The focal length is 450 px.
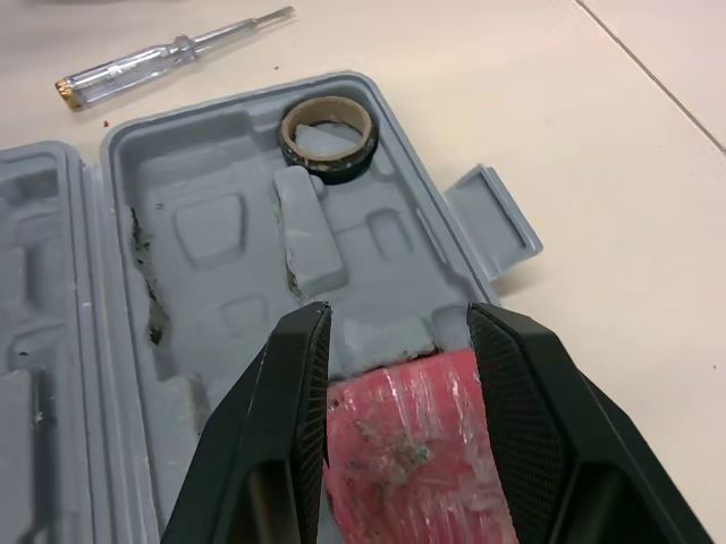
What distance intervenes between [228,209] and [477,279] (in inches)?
3.97

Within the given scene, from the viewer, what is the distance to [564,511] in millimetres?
61

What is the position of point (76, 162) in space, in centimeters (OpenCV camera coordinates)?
(-11.4, -4.3, 17.6)

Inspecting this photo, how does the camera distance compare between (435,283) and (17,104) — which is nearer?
(435,283)

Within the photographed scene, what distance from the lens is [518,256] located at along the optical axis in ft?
0.493

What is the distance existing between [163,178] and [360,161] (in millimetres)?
82

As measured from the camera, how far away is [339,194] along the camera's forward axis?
0.182m

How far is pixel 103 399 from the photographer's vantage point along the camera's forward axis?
0.439ft

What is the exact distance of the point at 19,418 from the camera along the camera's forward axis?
0.431 feet

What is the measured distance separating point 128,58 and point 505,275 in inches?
8.33

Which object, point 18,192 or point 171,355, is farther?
point 18,192

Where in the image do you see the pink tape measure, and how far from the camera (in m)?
[413, 453], 0.126 m

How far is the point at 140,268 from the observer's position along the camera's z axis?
0.162 m

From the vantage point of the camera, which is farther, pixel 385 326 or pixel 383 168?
pixel 383 168

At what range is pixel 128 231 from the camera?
169 millimetres

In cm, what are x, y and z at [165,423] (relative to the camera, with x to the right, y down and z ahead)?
(-6.0, 4.6, 13.4)

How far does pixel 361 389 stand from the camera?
13.6cm
